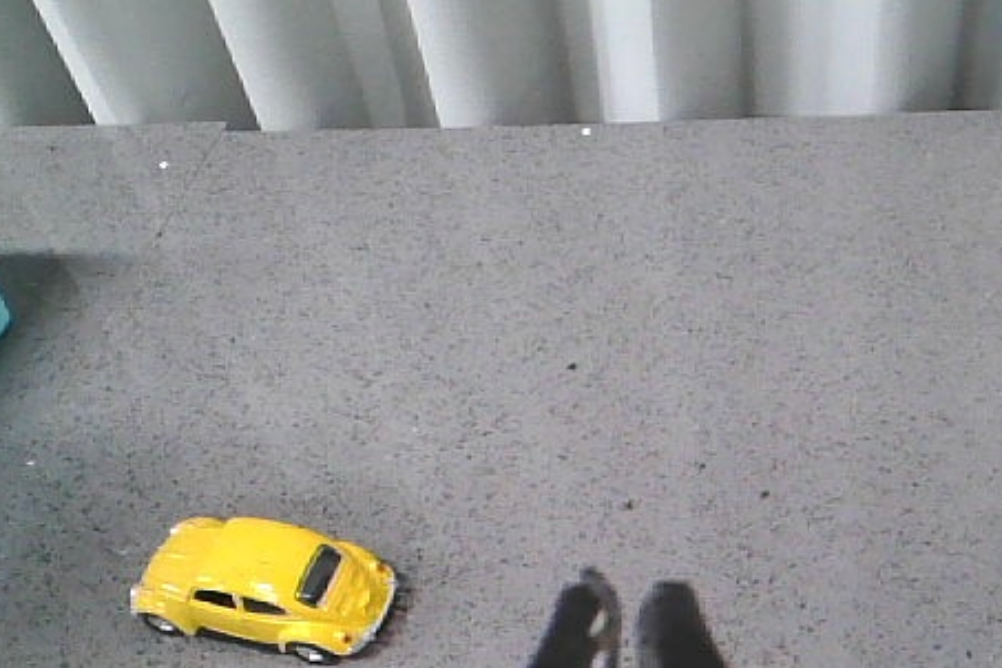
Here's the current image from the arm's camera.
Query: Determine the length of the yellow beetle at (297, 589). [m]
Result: ~0.101 m
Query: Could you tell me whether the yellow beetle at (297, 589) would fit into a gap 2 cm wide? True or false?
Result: false
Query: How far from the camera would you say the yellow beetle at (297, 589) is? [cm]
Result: ~42.5 cm
